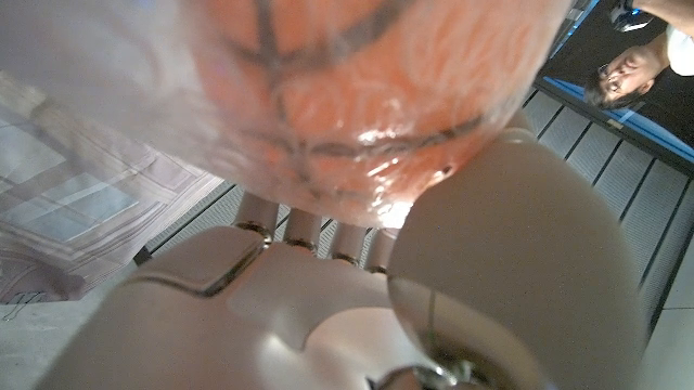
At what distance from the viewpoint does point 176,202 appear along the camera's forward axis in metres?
0.62

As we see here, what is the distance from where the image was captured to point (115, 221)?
0.55 metres

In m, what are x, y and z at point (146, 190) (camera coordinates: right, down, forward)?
(-0.457, -0.028, 0.539)

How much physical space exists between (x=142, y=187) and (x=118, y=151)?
0.317ft

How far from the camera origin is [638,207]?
4.989 feet

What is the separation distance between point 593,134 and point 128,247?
257.8 centimetres

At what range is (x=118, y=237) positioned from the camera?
0.58 m

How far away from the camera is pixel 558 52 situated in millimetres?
1590

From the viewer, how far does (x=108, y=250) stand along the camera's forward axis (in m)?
0.59

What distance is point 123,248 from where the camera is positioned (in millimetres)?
604

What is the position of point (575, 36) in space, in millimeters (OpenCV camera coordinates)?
(1363, -943, 1469)

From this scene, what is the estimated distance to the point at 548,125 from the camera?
1.72 m
